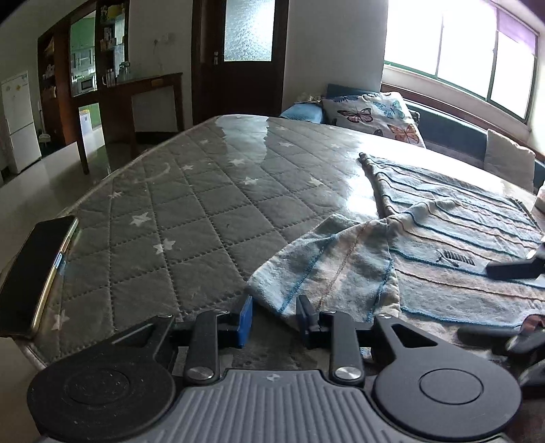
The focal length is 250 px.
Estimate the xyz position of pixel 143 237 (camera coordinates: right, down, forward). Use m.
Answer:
(-0.134, -0.002, 0.234)

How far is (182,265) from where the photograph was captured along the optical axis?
20.9 cm

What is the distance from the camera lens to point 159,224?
0.252 m

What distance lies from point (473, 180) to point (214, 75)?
2376 millimetres

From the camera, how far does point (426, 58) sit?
176.5 centimetres

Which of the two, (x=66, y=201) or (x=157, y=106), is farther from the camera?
(x=157, y=106)

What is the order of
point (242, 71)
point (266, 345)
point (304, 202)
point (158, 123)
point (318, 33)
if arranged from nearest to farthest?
1. point (266, 345)
2. point (304, 202)
3. point (318, 33)
4. point (242, 71)
5. point (158, 123)

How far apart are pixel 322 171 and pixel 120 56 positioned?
3.173 m

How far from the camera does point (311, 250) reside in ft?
0.707

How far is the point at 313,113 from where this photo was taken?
4.321ft

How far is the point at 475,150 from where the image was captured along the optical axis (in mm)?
1462

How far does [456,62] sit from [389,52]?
2.591 feet

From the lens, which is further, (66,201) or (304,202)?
(66,201)

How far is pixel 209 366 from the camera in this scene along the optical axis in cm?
6.4

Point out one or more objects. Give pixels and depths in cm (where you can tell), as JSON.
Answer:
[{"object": "grey quilted star-print cover", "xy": [191, 204], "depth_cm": 28.2}, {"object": "dark phone", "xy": [37, 273]}, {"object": "butterfly cushion", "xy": [375, 112], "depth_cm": 138.4}, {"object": "blue-and-beige striped towel", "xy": [460, 218], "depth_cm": 30.2}]

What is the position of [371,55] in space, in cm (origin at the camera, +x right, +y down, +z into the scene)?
(74.1, -141.3, 146.8)

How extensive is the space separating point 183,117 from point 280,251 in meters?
2.439

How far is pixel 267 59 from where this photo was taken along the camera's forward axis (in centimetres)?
190.7
